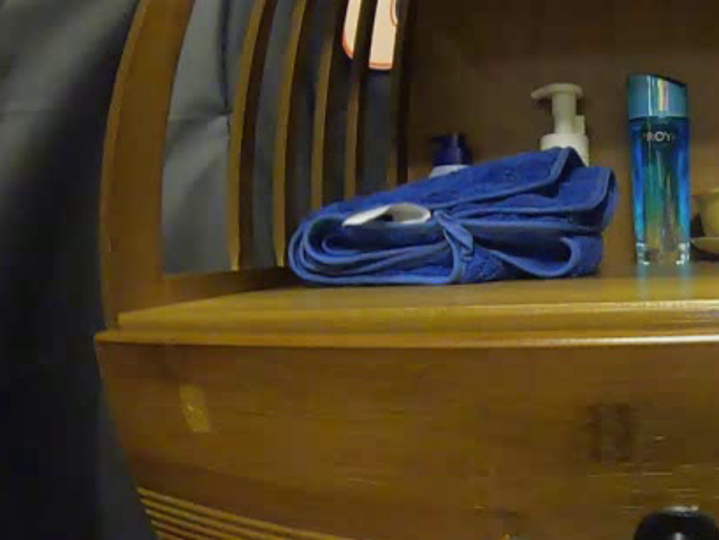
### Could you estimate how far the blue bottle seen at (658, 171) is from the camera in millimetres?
426mm

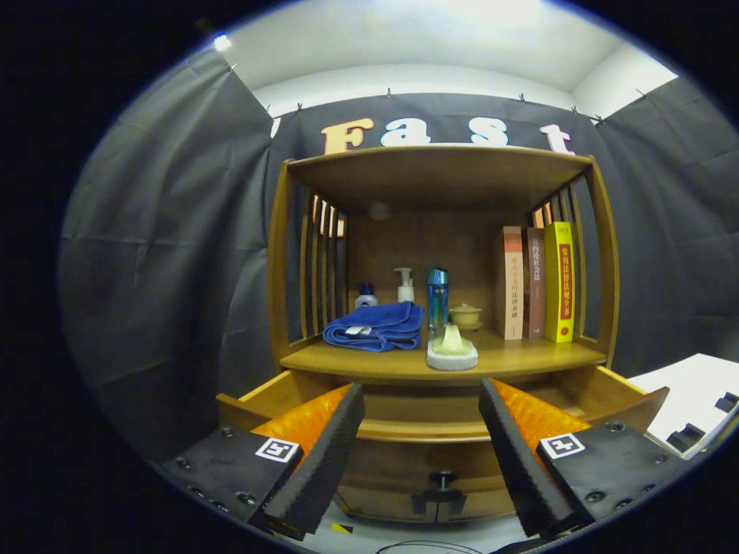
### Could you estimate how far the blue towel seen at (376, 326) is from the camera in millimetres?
478mm

